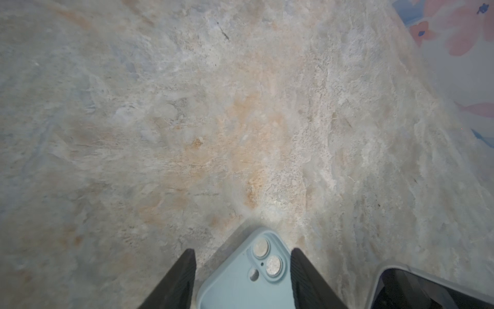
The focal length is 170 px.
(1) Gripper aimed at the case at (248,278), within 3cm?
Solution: no
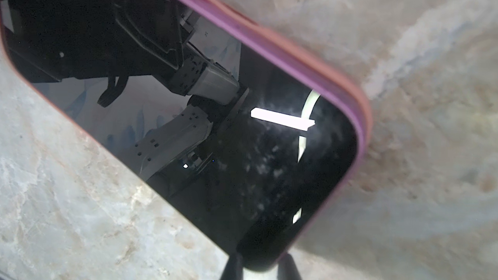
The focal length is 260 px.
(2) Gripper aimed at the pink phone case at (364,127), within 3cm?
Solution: no
